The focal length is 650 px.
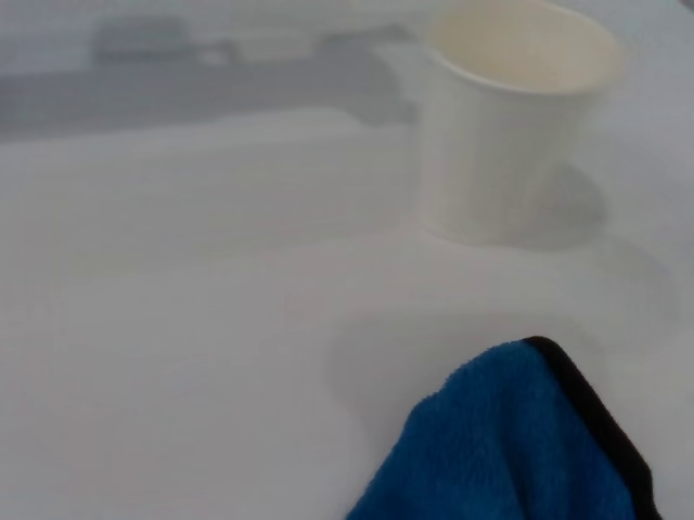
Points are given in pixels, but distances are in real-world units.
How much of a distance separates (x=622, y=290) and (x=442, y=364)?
0.293 ft

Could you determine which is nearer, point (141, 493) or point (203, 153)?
point (141, 493)

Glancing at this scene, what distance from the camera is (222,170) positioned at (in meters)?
0.311

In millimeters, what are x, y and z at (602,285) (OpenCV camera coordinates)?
(104, 10, 277)

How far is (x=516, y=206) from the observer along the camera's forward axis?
28.0 cm

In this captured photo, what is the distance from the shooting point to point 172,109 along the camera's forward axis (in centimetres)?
34.1

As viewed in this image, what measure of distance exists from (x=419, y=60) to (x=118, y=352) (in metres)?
0.249

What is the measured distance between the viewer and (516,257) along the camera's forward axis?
0.936 ft

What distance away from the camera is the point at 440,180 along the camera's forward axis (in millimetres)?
275

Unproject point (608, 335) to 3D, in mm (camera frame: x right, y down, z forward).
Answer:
(100, 29, 260)

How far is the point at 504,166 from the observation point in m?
0.256

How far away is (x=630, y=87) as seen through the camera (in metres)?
0.384

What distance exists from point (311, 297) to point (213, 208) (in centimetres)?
6.7

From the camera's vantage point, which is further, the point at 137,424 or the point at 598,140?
the point at 598,140

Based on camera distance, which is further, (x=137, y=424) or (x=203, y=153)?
(x=203, y=153)

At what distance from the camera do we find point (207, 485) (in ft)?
0.678

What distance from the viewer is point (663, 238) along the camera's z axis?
0.983ft

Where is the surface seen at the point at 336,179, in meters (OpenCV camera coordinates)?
(-0.008, -0.039, 0.313)

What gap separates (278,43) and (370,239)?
6.63 inches

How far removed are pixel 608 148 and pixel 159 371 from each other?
9.77 inches

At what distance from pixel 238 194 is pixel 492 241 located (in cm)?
11.7
